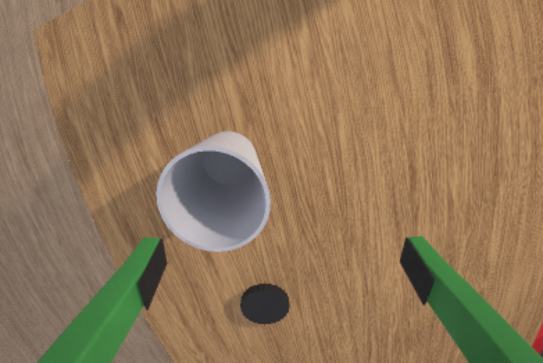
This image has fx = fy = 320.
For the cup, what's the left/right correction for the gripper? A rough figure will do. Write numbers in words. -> Five centimetres left
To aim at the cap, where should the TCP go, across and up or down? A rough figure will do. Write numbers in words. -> One centimetre left, then twenty centimetres down
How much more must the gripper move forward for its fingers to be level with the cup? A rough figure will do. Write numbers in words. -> Sixteen centimetres
